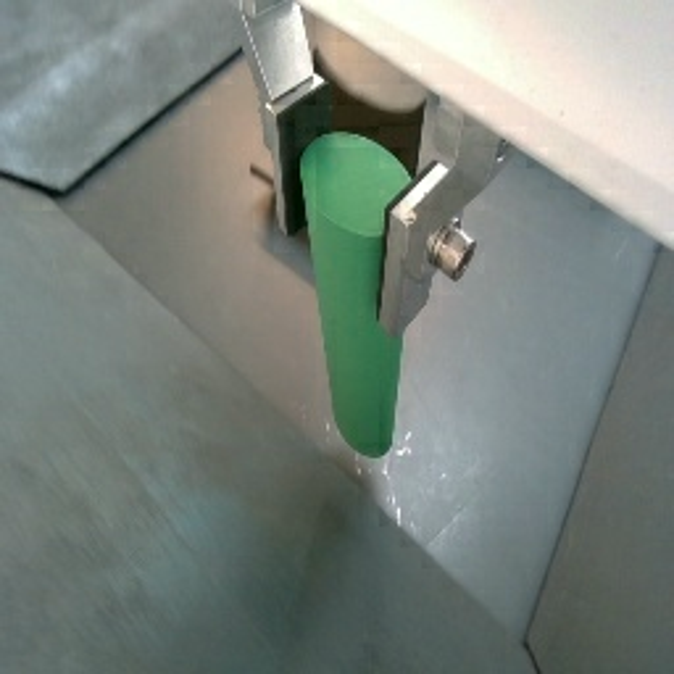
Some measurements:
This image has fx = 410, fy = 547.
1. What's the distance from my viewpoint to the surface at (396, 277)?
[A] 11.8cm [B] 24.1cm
[A]
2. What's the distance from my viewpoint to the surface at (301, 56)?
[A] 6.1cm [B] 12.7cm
[B]
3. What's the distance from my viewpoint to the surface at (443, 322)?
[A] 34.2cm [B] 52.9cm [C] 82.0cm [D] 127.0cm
[A]
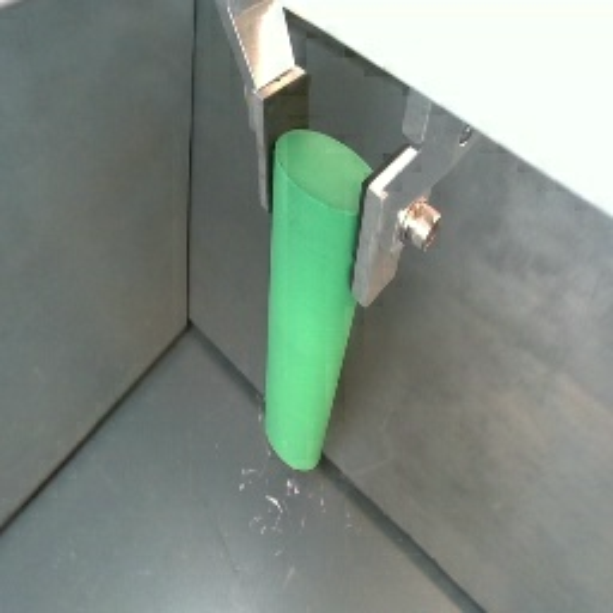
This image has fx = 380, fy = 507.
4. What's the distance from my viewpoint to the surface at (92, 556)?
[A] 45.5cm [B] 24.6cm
[B]
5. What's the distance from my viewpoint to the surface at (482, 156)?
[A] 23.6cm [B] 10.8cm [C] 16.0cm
[A]
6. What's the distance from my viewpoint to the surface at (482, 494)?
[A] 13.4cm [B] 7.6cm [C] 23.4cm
[C]
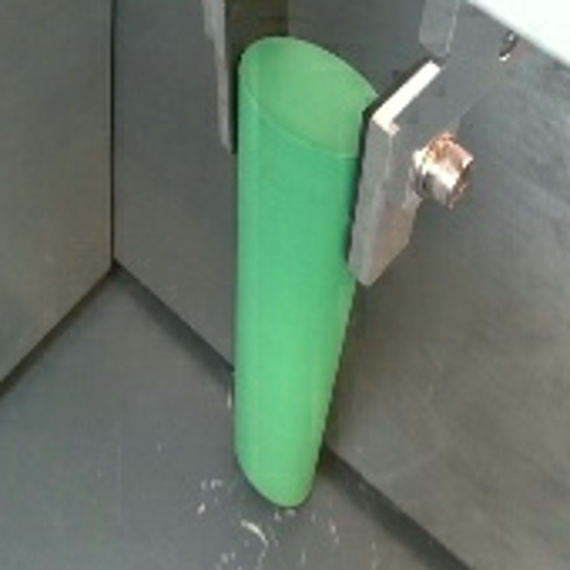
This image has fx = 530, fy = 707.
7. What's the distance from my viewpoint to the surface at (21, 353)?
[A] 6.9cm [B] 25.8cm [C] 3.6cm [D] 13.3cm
[B]
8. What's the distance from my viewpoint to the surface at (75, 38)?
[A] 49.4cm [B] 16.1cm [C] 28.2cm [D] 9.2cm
[C]
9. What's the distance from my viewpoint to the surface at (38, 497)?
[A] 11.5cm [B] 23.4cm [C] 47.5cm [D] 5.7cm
[B]
